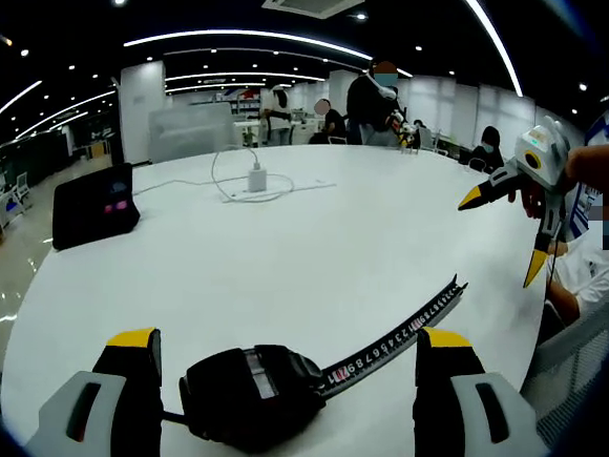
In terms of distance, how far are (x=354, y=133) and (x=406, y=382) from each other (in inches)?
61.58

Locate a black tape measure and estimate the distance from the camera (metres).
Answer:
(254,394), 0.078 metres

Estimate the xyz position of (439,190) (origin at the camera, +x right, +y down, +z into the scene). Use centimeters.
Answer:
(47.2, -13.1, 66.6)

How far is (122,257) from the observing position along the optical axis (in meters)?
0.273

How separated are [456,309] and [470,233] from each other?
0.885ft

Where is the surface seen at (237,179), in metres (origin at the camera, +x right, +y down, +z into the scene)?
(-0.193, -0.144, 0.615)

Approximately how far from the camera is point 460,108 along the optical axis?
3827mm

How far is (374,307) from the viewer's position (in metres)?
0.240

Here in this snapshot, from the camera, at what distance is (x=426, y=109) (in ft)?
15.444

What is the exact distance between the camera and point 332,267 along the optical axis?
301 millimetres

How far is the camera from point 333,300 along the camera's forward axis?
248 millimetres

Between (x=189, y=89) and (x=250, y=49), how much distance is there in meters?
2.119

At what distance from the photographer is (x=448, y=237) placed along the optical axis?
383mm

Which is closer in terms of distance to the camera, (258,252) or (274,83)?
(258,252)

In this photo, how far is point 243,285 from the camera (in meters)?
0.262

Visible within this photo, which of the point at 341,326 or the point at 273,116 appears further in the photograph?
the point at 273,116

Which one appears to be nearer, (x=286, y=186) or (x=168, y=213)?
(x=168, y=213)

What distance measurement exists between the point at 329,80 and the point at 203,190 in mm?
6500
